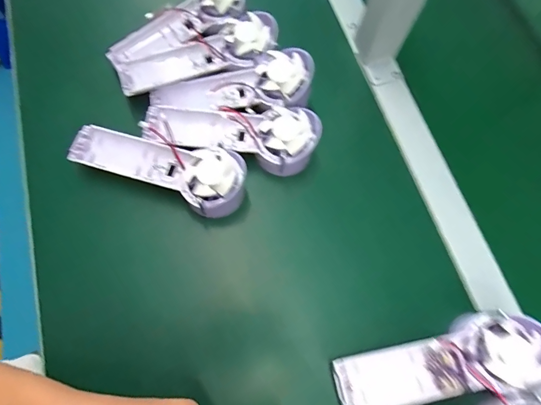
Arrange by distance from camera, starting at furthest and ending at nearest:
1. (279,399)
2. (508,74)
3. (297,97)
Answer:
(279,399), (508,74), (297,97)

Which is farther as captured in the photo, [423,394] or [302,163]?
[302,163]

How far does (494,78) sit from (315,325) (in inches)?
16.22

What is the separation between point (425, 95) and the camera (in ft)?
1.569

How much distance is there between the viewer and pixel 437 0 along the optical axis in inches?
17.49

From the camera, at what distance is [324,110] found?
0.468m

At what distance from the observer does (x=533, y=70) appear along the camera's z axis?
0.461m

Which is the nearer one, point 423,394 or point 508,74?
point 423,394

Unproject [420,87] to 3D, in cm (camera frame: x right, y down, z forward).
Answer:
(19.7, -15.2, 47.4)

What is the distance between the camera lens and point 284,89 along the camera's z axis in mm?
364

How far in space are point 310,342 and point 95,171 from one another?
0.378 m

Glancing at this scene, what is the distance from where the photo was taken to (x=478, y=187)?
1.653 ft

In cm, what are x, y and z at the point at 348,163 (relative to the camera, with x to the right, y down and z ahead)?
(10.6, -5.3, 48.5)

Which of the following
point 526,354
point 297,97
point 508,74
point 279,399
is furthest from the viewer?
point 279,399

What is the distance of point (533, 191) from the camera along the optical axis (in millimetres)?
476

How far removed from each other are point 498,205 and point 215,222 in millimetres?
389

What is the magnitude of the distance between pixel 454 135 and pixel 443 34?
0.132 metres

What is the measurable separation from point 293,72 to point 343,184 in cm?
18.4

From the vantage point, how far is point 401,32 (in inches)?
15.77

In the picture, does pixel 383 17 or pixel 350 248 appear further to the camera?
pixel 350 248

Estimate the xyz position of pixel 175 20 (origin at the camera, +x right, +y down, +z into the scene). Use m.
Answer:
(-0.112, -0.213, 0.413)

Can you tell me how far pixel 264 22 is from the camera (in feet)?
1.273

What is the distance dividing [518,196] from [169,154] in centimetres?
45.3
